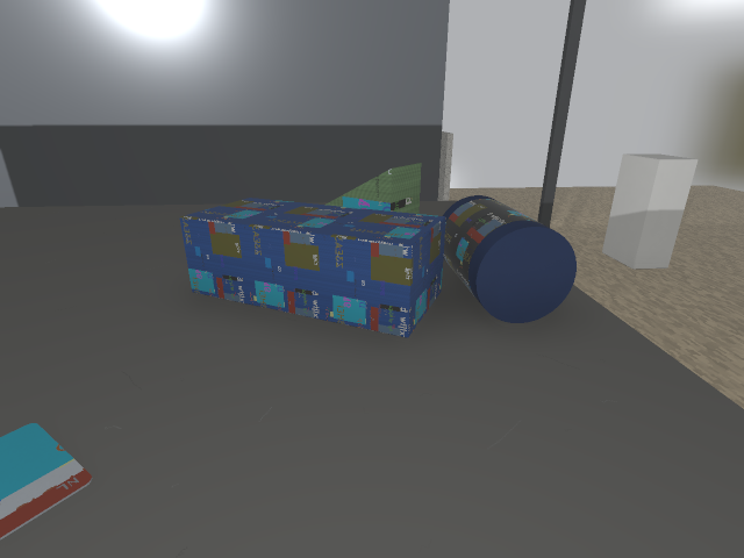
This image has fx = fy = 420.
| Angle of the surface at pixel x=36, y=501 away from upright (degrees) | 90 |
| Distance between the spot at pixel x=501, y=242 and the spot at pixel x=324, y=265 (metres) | 0.105 |
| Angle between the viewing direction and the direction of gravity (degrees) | 68 |
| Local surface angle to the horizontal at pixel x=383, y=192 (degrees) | 90 |
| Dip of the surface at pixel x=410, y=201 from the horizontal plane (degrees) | 90 |
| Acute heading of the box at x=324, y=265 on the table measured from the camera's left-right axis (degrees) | 23 |
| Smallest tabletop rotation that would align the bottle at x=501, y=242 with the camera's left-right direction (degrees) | 84 |
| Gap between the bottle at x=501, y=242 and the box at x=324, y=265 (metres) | 0.005 |
